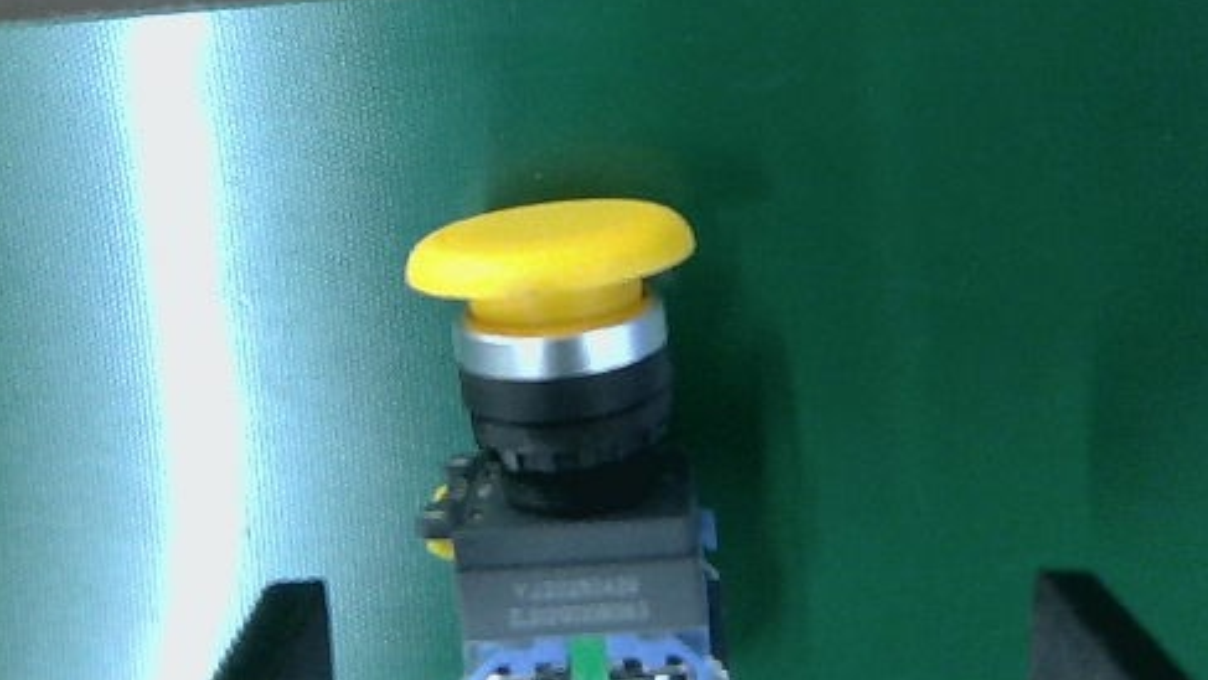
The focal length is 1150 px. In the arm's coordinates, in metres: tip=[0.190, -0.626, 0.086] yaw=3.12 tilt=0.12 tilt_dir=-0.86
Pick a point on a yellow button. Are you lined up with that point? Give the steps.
Yellow button: pixel (546, 266)
Going straight down, the gripper lands at: (672, 601)
Gap right in the image ~ -0.016 m
Gap up in the image ~ 0.048 m
Image right, in the arm's axes = (cos(yaw), sin(yaw)) = (cos(3.12), sin(3.12)) = (-1.000, 0.022)
Image up, in the arm's axes = (-sin(yaw), cos(yaw)) = (-0.022, -1.000)
Move = gap right * image right + gap up * image up = -0.016 * (-1.000, 0.022) + 0.048 * (-0.022, -1.000) = (0.015, -0.048) m
Goal = tip + move = (0.190, -0.626) + (0.015, -0.048) = (0.205, -0.674) m
Length of the move = sqrt(0.015**2 + (-0.048)**2) = 0.050 m
Lined up (within 0.02 m)? 0.050 >= 0.02, so no
